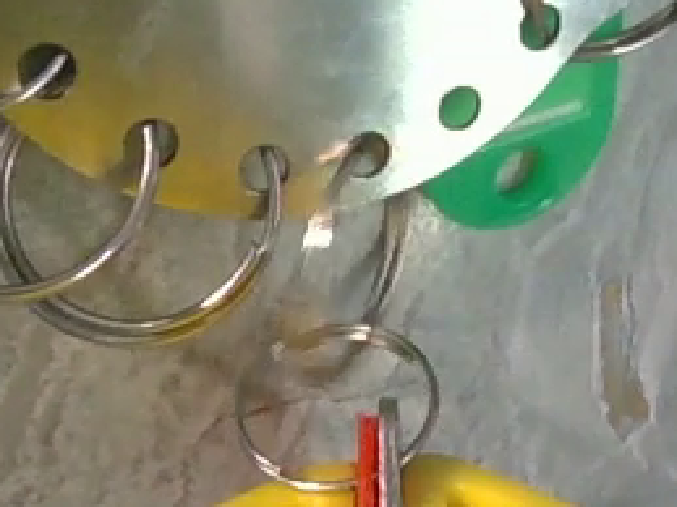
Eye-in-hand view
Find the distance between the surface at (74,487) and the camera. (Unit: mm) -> 101 millimeters
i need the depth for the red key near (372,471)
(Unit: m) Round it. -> 0.08 meters
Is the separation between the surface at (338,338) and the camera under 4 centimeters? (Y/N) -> N
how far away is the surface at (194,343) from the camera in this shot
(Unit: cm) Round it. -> 10 centimeters
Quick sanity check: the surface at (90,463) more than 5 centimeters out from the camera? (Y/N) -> Y
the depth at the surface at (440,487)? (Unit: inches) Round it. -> 3 inches
